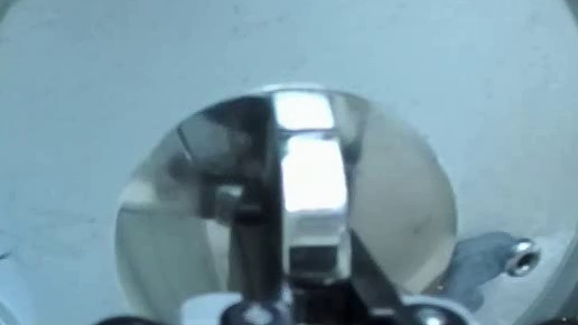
[INFO] point column 114, row 122 depth: 0.19 m.
[INFO] point column 412, row 50 depth: 0.20 m.
[INFO] distance camera to point column 118, row 310: 0.21 m.
[INFO] point column 52, row 221 camera distance: 0.20 m.
[INFO] camera depth of point column 427, row 18: 0.20 m.
